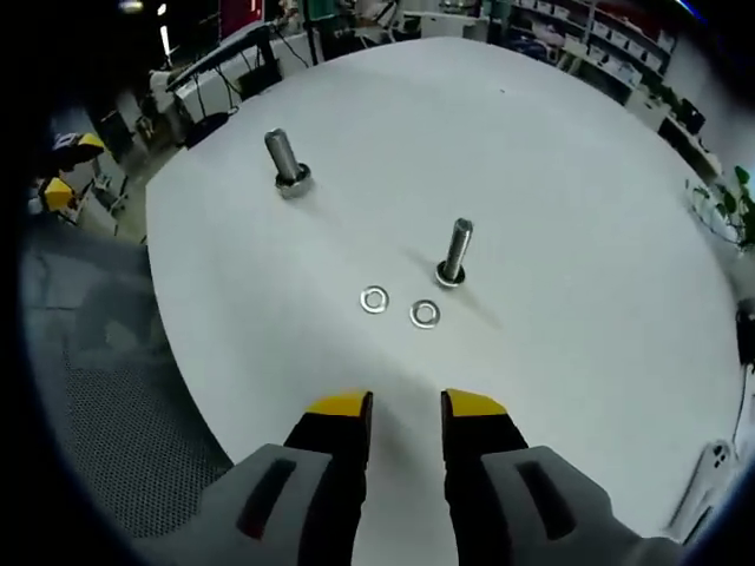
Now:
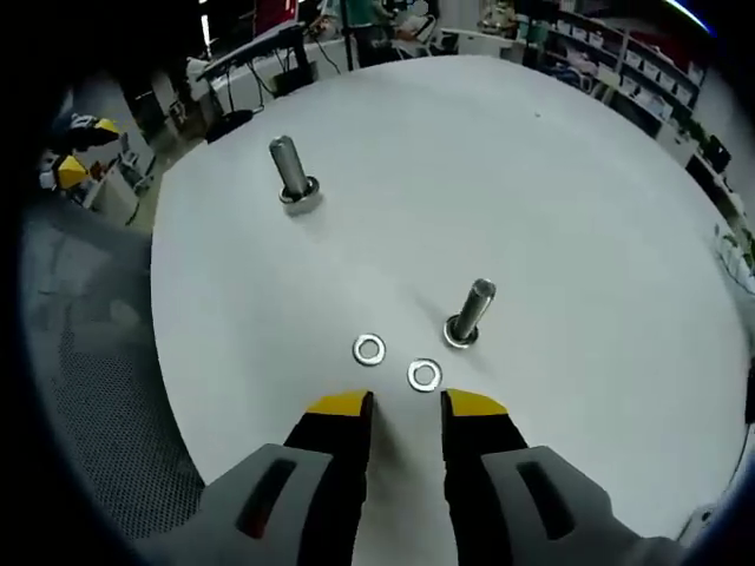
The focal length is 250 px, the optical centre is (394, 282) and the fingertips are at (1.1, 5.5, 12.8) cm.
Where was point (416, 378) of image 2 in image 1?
[417, 318]
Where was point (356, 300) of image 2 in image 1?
[357, 261]
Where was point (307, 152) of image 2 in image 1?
[295, 142]
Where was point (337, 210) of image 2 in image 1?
[329, 190]
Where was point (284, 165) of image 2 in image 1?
[278, 155]
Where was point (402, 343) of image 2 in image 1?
[402, 291]
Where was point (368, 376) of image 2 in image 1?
[375, 324]
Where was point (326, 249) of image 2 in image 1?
[322, 224]
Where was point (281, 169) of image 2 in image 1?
[275, 158]
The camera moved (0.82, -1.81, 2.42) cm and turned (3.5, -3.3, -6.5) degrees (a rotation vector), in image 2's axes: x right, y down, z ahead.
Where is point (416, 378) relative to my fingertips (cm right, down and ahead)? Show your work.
Match in image 1: (417, 318)
Lens distortion: too large to triangulate
Depth by eye ≈ 13.1 cm
Right of the camera ≈ 1.2 cm
Down from the camera ≈ 5.3 cm
From the fingertips = (right, down, depth) − fingertips = (1.2, 5.3, 13.1) − (1.1, 5.5, 12.8) = (0.1, -0.2, 0.3) cm
Would the fingertips close on that exact spot? yes
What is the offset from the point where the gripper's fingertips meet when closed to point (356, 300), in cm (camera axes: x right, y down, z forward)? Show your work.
Match in image 1: (357, 261)
Lens distortion: small
Without the rotation = (357, 261) rotated by (-3.5, 3.3, 6.5) degrees = (373, 273)
Shift in y = 273 − 300 = -27 px
Pixels from centre = 273 − 282 = -9 px
Depth = (focal length × move down − pixels from centre × move ahead) ÷ shift = (250 × (-1.81) − (-9) × 2.42) ÷ (-27) = (-452.5 − (-21.78)) ÷ (-27) = -430.72 ÷ (-27) = 16.0 cm
Right of the camera = (x − centre x) × depth ÷ focal length = (356 − 394) × 16.0 ÷ 250 = -2.4 cm
Down from the camera = (y − centre y) × depth ÷ focal length = (300 − 282) × 16.0 ÷ 250 = 1.2 cm
From the fingertips = (right, down, depth) − fingertips = (-2.4, 1.2, 16.0) − (1.1, 5.5, 12.8) = (-3.5, -4.3, 3.2) cm
Would the fingertips close on that exact spot? no
